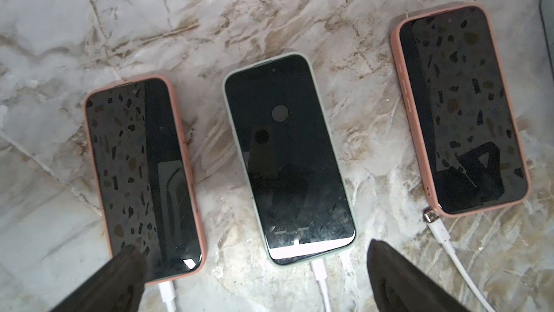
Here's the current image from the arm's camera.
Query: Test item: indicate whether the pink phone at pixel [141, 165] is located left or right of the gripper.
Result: Confirmed: left.
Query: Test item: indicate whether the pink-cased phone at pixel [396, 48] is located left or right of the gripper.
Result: Confirmed: right.
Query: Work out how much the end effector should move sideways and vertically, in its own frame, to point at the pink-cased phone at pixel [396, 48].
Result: It's 0.113 m right and 0.054 m up in the gripper's frame.
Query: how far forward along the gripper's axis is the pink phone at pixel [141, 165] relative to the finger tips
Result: Close to 0.085 m.
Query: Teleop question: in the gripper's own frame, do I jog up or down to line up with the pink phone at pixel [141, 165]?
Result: In the gripper frame, the vertical direction toward the pink phone at pixel [141, 165] is down.
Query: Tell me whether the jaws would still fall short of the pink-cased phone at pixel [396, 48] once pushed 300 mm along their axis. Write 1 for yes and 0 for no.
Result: 0
